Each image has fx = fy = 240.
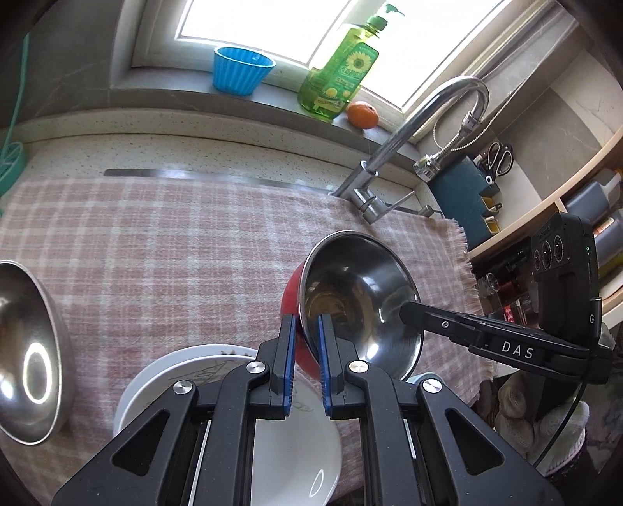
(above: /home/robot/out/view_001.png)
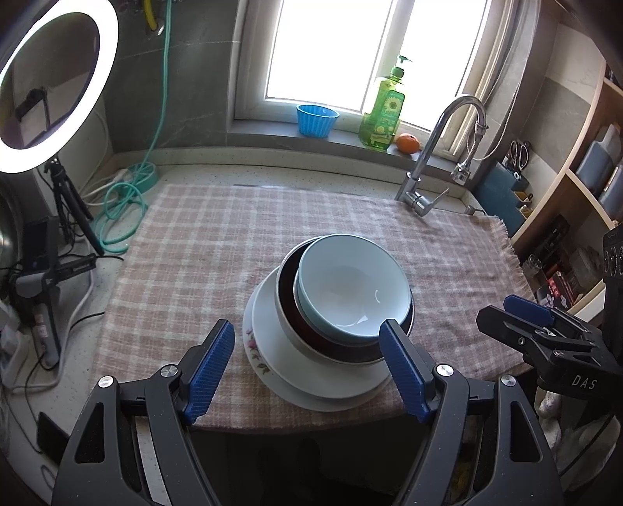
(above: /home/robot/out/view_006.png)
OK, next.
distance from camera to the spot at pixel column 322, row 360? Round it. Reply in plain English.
The camera is 0.19 m from the spot at pixel column 322, row 360.
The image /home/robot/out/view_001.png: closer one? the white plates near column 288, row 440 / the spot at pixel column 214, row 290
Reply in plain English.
That would be the white plates near column 288, row 440.
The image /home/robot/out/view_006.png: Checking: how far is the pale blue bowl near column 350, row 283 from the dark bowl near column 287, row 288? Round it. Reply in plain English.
Approximately 0.07 m.
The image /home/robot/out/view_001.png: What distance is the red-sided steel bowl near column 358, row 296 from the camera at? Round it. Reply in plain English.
The camera is 0.19 m from the red-sided steel bowl near column 358, row 296.
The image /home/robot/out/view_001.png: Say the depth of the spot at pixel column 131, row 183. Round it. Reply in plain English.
Depth: 0.23 m.
